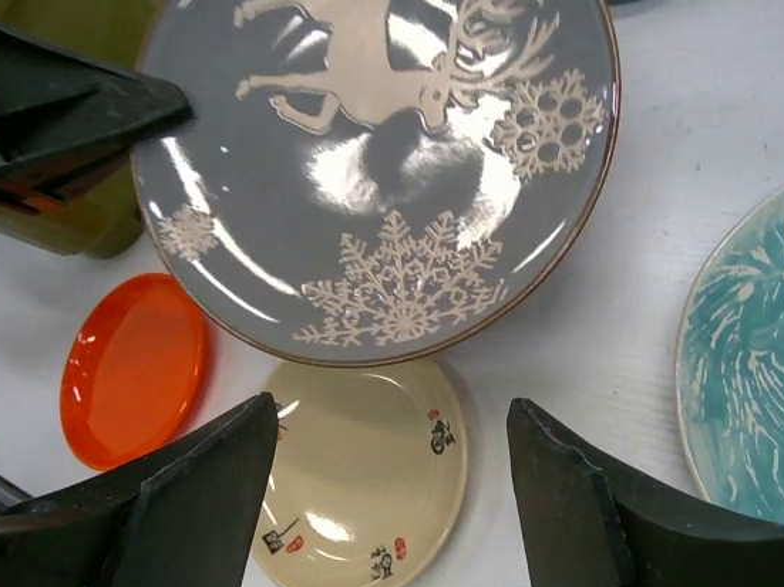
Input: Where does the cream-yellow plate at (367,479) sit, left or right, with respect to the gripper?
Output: From what I can see, left.
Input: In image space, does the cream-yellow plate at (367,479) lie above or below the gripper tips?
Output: In the photo, the cream-yellow plate at (367,479) is below the gripper tips.
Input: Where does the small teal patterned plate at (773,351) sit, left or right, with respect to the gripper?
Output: From what I can see, right.
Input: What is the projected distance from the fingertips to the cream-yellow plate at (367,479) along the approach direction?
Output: Estimated 5.9 cm.
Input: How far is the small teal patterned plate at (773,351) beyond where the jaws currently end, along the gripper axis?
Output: 6.5 cm in the pointing direction.
